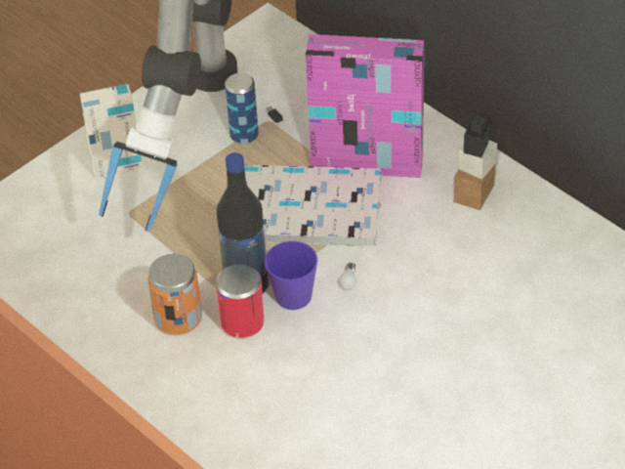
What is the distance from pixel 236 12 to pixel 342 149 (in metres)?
1.370

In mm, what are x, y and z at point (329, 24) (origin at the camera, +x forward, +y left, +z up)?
(3767, -34, 418)

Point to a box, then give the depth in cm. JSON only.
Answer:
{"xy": [109, 127], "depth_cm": 333.0}

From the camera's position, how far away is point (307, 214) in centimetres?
330.7

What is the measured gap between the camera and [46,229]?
131.27 inches

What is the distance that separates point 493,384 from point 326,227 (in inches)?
16.99

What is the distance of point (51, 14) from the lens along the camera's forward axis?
15.308 ft

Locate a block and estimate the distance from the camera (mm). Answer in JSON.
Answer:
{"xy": [473, 189], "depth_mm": 3294}

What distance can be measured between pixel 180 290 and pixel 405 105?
522mm

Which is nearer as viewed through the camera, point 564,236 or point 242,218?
point 242,218

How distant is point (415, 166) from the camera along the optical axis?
3364 mm

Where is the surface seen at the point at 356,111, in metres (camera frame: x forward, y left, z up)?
(3.282, -0.077, 0.213)

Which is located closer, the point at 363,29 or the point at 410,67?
the point at 410,67

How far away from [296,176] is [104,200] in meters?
0.368

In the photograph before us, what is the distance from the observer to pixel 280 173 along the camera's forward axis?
3.377 m

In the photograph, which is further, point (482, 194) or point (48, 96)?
point (48, 96)

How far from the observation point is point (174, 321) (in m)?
3.128

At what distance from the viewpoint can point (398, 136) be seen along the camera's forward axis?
3314mm

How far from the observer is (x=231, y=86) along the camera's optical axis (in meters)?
3.369
